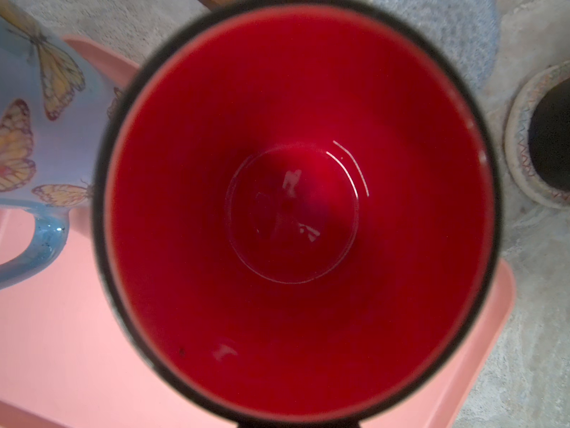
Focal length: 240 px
In terms of distance from the camera, does the spot at (519, 157) exceed the spot at (89, 126)? Answer yes or no.
Yes

Relative to the camera, is the spot at (340, 291) nearer than the spot at (164, 143)? Answer yes or no.
No

distance from the spot at (519, 157) to the spot at (340, 291)?
0.189 m

In this image, which is closer: the spot at (407, 266) or the spot at (407, 40)?
The spot at (407, 40)

Is it more than 0.12 m from the camera to the spot at (430, 353)? Answer yes or no.
No

